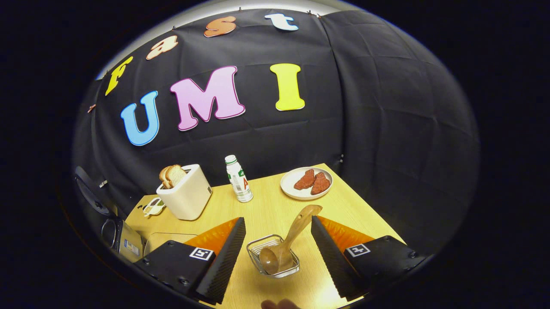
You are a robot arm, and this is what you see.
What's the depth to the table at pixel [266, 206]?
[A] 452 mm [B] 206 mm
[A]
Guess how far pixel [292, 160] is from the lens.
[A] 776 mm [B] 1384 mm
[A]
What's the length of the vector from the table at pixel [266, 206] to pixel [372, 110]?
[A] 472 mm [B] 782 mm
[B]
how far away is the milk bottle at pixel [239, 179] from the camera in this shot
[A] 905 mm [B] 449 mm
[B]
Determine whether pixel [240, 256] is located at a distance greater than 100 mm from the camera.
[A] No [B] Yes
[B]
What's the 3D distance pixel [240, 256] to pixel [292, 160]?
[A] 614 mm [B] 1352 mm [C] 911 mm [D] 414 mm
[A]
